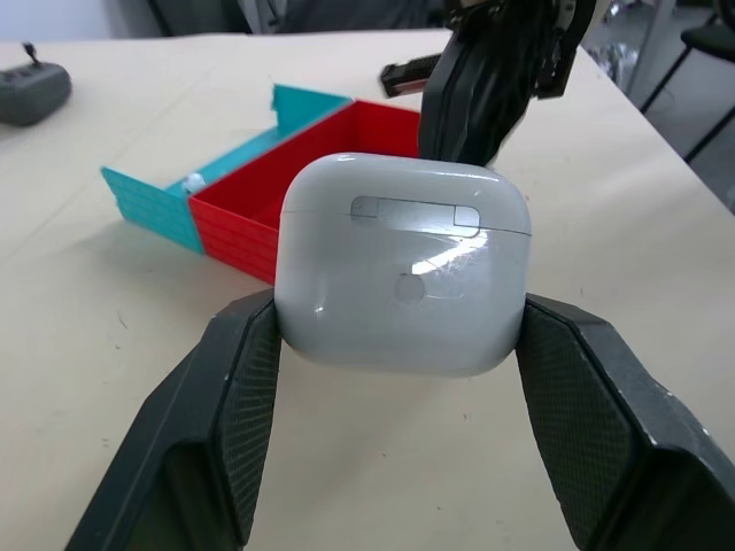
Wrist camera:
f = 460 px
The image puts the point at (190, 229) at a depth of 28.7 centimetres.
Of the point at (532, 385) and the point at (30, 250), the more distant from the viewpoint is the point at (30, 250).
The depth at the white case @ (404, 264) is 9.2 centimetres.
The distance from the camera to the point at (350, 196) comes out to 9.2 centimetres.
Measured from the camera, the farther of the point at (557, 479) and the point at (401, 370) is the point at (401, 370).
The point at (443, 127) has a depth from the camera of 14.4 centimetres.
